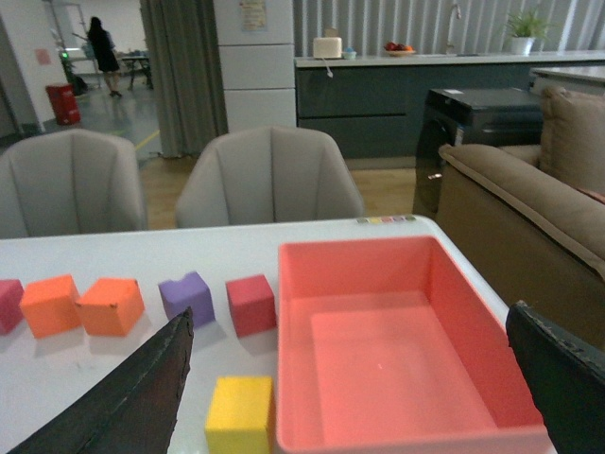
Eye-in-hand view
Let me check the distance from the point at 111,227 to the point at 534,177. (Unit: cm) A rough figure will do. 134 centimeters
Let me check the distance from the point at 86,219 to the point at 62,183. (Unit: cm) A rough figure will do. 12 centimeters
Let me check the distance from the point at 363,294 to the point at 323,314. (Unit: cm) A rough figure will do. 8 centimeters
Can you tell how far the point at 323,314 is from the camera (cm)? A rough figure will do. 58 centimeters
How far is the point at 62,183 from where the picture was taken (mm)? 1035 millimeters
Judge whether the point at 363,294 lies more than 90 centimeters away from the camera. no
